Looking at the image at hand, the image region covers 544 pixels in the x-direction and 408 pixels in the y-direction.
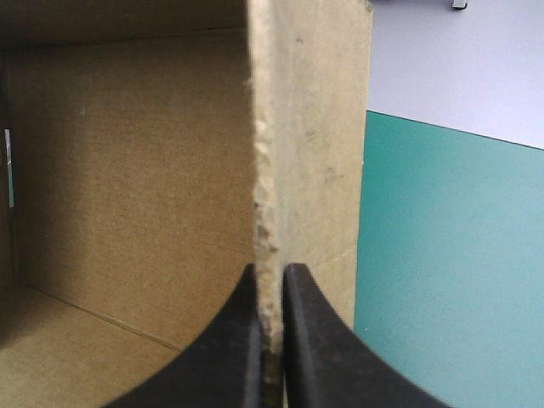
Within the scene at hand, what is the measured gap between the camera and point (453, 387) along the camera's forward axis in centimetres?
36.8

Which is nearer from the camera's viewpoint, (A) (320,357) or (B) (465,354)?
(A) (320,357)

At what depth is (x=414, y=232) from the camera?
45.6cm

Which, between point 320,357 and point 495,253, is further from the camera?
point 495,253

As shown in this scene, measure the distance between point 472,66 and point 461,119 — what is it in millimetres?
100

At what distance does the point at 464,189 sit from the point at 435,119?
17.2cm

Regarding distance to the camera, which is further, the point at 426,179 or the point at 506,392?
the point at 426,179

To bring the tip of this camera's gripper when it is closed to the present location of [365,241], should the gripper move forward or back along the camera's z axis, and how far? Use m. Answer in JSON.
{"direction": "forward", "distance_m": 0.343}

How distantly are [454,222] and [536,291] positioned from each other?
9.7cm

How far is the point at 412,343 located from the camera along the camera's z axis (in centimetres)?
39.5

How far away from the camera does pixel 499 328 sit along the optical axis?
0.383 metres

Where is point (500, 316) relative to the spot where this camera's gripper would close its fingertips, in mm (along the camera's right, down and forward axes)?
(208, 89, 266)

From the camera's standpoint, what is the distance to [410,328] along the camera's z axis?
0.403 meters

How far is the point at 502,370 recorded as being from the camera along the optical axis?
1.196 feet

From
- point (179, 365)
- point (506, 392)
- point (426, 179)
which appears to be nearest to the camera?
point (179, 365)

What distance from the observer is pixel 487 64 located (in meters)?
0.628

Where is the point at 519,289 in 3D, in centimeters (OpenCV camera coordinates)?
(23.2, 9.8, 39.6)

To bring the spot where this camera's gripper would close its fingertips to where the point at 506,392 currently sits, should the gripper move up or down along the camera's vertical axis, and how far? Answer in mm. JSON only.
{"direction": "down", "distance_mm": 143}

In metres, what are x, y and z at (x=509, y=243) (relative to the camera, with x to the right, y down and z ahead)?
(0.238, 0.059, 0.422)

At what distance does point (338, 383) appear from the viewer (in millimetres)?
66

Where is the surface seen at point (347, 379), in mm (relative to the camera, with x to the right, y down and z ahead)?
(12, 31, 67)

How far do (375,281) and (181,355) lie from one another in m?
0.390

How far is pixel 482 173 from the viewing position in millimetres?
473

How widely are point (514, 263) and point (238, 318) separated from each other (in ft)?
1.334

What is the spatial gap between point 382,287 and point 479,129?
0.929 ft

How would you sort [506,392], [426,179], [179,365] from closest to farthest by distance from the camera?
[179,365] < [506,392] < [426,179]

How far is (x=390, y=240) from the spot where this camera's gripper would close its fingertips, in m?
0.360
